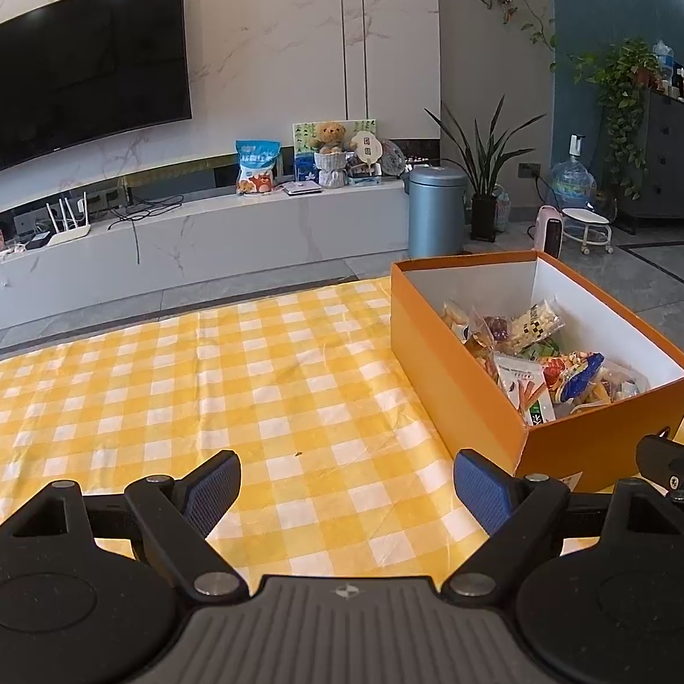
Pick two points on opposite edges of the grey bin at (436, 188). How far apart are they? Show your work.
True size: about 22.9 cm
Edge pixels: (409, 211), (464, 211)
Size in pixels = 464 - 409 = 55 px
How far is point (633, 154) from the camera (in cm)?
196.9
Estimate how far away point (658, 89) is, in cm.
180.1
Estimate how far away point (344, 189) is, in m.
1.778
